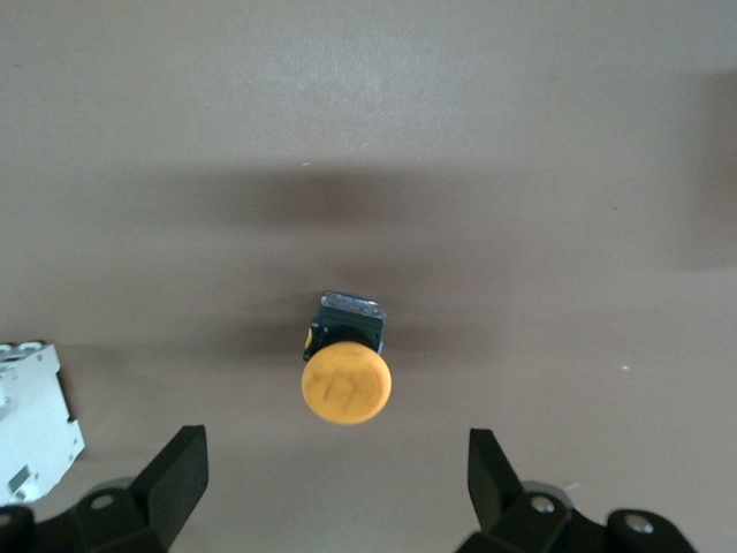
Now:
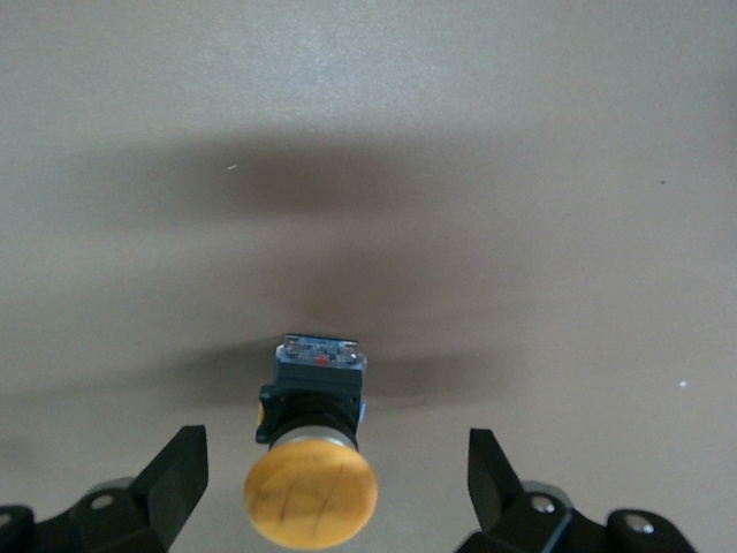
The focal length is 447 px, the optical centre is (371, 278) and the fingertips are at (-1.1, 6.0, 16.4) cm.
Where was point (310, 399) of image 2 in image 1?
[345, 330]
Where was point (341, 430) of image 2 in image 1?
[369, 347]
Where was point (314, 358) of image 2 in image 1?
[348, 307]
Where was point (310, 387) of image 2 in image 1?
[345, 323]
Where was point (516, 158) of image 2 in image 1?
[505, 183]
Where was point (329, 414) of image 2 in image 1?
[359, 339]
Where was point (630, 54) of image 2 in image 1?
[597, 114]
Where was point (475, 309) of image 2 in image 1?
[467, 292]
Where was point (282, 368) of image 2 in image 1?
[326, 309]
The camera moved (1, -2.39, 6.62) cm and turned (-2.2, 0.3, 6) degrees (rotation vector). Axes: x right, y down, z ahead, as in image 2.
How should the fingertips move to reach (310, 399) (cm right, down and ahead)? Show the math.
Same point in image 1: (345, 330)
Lens distortion: small
With the camera's turn undone = (345, 330) rotated by (2.2, -0.3, -6) degrees = (347, 315)
Shift in y = 315 - 399 = -84 px
Pixels from centre = 315 - 278 = 37 px
Depth = (focal length * move down - pixels from centre * move ahead) / shift = (447 * (-2.39) - 37 * 6.62) / (-84) = (-1068.33 - 244.94) / (-84) = -1313.27 / (-84) = 15.6 cm
Right of the camera = (x - centre x) * depth / focal length = (310 - 371) * 15.6 / 447 = -2.1 cm
Down from the camera = (y - centre y) * depth / focal length = (399 - 278) * 15.6 / 447 = 4.2 cm
From the fingertips = (right, down, depth) - fingertips = (-2.1, 4.2, 15.6) - (-1.1, 6.0, 16.4) = (-1.0, -1.8, -0.8) cm
Would closing now pinch that exact spot? maybe
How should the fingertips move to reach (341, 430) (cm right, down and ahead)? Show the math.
Same point in image 1: (369, 347)
Lens distortion: small
With the camera's turn undone = (369, 347) rotated by (2.2, -0.3, -6) degrees = (373, 330)
Shift in y = 330 - 430 = -100 px
Pixels from centre = 330 - 278 = 52 px
Depth = (focal length * move down - pixels from centre * move ahead) / shift = (447 * (-2.39) - 52 * 6.62) / (-100) = (-1068.33 - 344.24) / (-100) = -1412.57 / (-100) = 14.1 cm
Right of the camera = (x - centre x) * depth / focal length = (341 - 371) * 14.1 / 447 = -0.9 cm
Down from the camera = (y - centre y) * depth / focal length = (430 - 278) * 14.1 / 447 = 4.8 cm
From the fingertips = (right, down, depth) - fingertips = (-0.9, 4.8, 14.1) - (-1.1, 6.0, 16.4) = (0.2, -1.2, -2.3) cm
Would closing now pinch that exact spot? maybe
